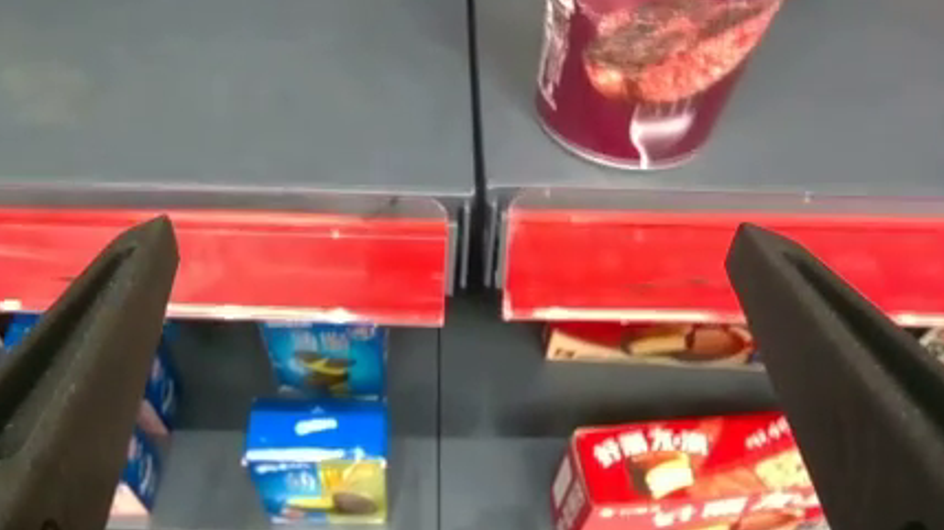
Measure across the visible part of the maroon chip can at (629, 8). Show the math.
True span ≈ 6.7 cm
Edges: (545, 0), (771, 23)
Apparent span = sqrt((771 - 545)^2 + (23 - 0)^2) = 227 px
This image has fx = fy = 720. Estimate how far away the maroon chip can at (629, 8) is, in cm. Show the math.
Depth = focal length * true span / apparent span = 720 * 6.7 / 227 = 21.3 cm
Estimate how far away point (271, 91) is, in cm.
28.5
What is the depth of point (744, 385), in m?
0.650
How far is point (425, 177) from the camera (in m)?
0.257
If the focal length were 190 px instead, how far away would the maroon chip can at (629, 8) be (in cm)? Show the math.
Depth = focal length * true span / apparent span = 190 * 6.7 / 227 = 5.6 cm
